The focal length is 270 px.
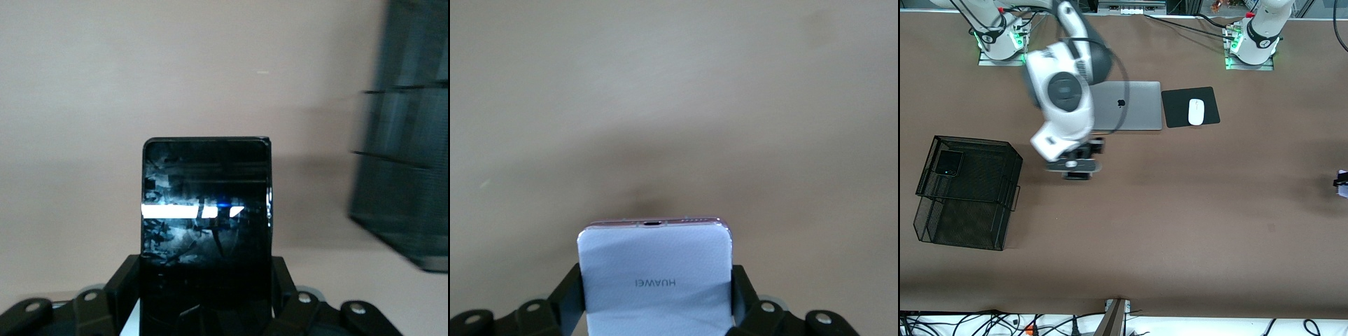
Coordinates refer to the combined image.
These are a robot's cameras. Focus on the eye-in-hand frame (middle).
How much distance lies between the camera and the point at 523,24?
0.681 feet

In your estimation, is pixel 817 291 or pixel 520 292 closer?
pixel 520 292

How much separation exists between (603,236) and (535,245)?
157 mm

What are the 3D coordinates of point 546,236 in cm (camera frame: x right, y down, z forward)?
(-11.8, 5.9, 24.6)

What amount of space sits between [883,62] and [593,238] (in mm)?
298

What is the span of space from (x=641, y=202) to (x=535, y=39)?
0.158 m

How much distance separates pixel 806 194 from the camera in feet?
0.892

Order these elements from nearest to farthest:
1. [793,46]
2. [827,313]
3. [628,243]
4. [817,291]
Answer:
1. [827,313]
2. [628,243]
3. [793,46]
4. [817,291]

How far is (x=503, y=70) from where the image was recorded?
0.212 meters

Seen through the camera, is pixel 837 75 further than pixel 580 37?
Yes

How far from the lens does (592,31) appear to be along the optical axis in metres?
0.215

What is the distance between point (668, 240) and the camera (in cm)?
12.6

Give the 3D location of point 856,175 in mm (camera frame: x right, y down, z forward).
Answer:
(184, 4, 275)

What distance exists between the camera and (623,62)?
0.223 m

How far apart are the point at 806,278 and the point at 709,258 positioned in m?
0.220

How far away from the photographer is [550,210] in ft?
0.792

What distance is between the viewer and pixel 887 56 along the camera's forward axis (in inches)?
9.94

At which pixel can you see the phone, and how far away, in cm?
(657, 279), 13.0 cm
